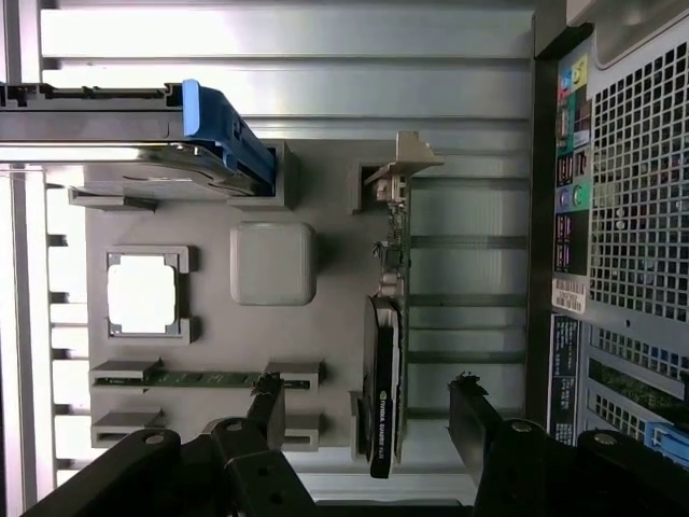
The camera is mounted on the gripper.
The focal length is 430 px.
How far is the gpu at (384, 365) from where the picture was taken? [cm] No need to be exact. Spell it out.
twenty-one centimetres

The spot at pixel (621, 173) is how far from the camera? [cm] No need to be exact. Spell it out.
twenty centimetres

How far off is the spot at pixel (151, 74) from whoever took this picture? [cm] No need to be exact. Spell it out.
twenty-nine centimetres

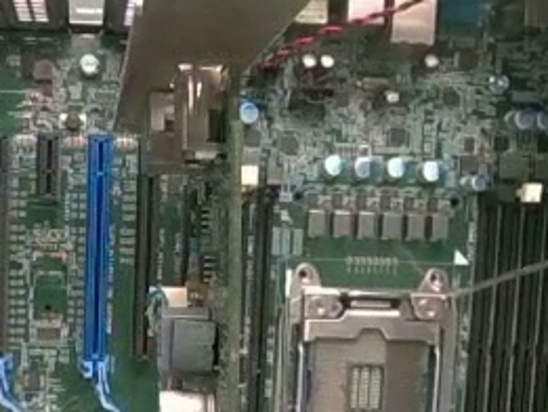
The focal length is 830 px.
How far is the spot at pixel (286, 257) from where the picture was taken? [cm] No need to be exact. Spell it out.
thirty-five centimetres

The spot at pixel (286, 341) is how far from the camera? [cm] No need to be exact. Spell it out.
thirty-five centimetres

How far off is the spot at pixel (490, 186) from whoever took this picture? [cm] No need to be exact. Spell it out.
thirty-seven centimetres

